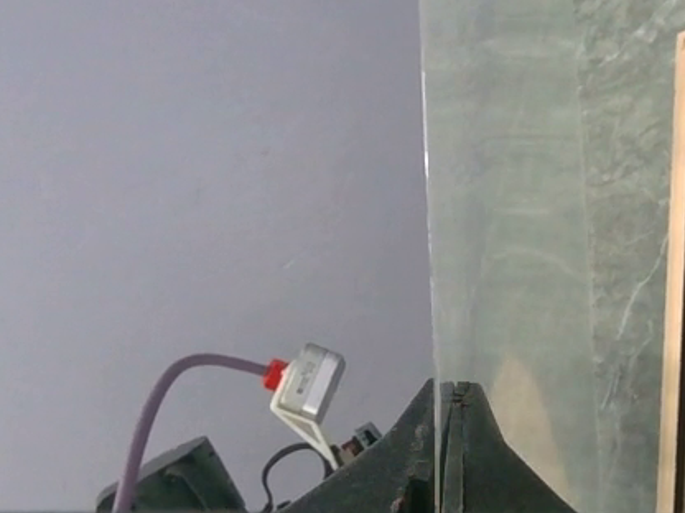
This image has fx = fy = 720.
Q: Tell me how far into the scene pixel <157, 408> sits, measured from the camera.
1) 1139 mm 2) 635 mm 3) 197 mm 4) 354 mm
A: 2) 635 mm
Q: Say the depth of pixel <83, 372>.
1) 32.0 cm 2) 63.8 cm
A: 2) 63.8 cm
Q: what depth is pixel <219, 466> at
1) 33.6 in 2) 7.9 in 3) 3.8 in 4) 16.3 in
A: 4) 16.3 in
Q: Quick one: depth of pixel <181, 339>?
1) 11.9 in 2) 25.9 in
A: 2) 25.9 in
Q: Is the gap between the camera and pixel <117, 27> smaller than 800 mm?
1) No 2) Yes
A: 2) Yes
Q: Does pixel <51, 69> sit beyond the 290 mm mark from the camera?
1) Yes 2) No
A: 1) Yes
